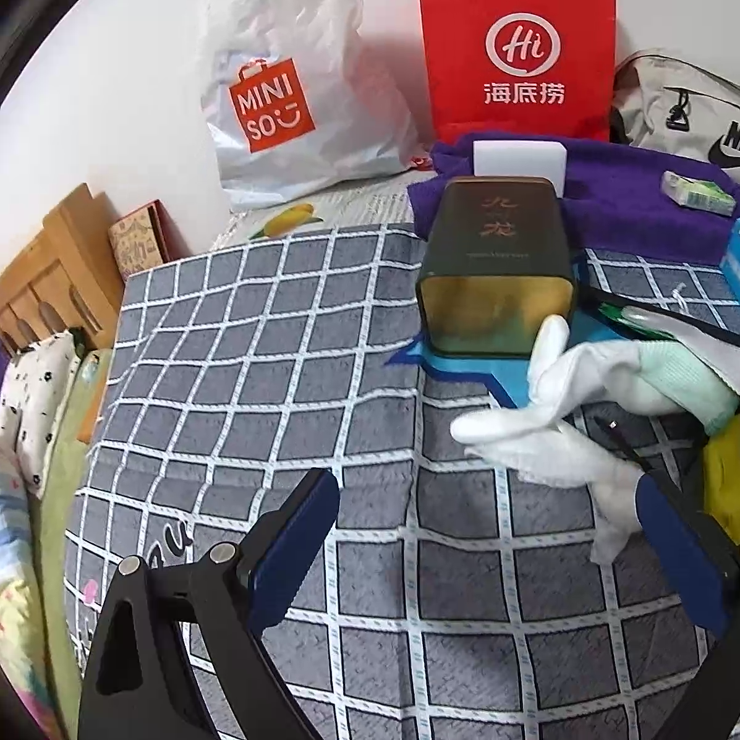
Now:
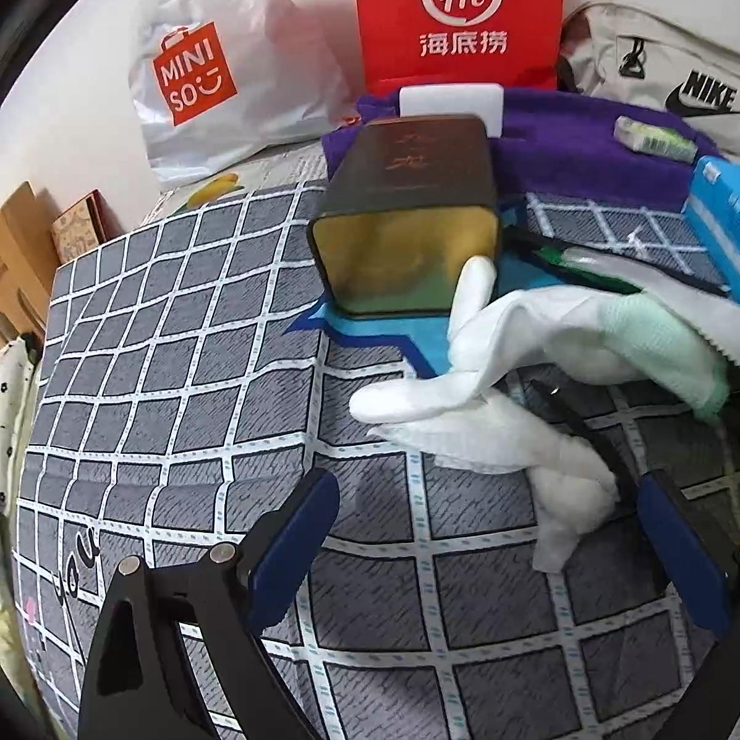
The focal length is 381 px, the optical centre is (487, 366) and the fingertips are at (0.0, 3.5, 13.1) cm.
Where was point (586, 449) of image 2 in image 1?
[637, 470]
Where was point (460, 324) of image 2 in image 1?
[540, 370]
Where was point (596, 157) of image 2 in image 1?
[647, 219]
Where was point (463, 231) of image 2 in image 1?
[542, 292]
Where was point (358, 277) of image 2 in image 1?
[449, 322]
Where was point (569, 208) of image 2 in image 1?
[623, 264]
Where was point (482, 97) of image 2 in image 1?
[548, 157]
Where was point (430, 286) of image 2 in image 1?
[510, 333]
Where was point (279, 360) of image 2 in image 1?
[383, 388]
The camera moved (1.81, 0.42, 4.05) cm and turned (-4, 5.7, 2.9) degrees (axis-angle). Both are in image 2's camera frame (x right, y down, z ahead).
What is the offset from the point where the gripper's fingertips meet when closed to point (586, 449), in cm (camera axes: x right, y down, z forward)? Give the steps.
Match in image 1: (637, 470)
Lens distortion: too large to triangulate
Estimated depth ≈ 12.1 cm
Right of the camera ≈ 3.3 cm
Down from the camera ≈ 2.8 cm
From the fingertips = (right, down, depth) − fingertips = (3.3, 2.8, 12.1) − (0.0, 3.5, 13.1) = (3.3, -0.7, -1.0) cm
If I closed now, would that point be between the fingertips? maybe
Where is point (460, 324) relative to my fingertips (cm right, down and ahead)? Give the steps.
Match in image 1: (540, 370)
Lens distortion: small
With the camera's turn undone = (540, 370) rotated by (4, -5.7, -2.9) degrees = (501, 342)
Shift in x = 501 − 460 = 41 px
Pixels from centre = 501 − 487 = 14 px
Depth = (focal length × move right − pixels from centre × move ahead) ÷ shift = (381 × 1.81 − 14 × 4.05) ÷ 41 = (689.61 − 56.7) ÷ 41 = 632.91 ÷ 41 = 15.4 cm
Right of the camera = (x − centre x) × depth ÷ focal length = (460 − 487) × 15.4 ÷ 381 = -1.1 cm
Down from the camera = (y − centre y) × depth ÷ focal length = (324 − 366) × 15.4 ÷ 381 = -1.7 cm
From the fingertips = (right, down, depth) − fingertips = (-1.1, -1.7, 15.4) − (0.0, 3.5, 13.1) = (-1.1, -5.2, 2.3) cm
If I closed now, would that point be between the fingertips? no
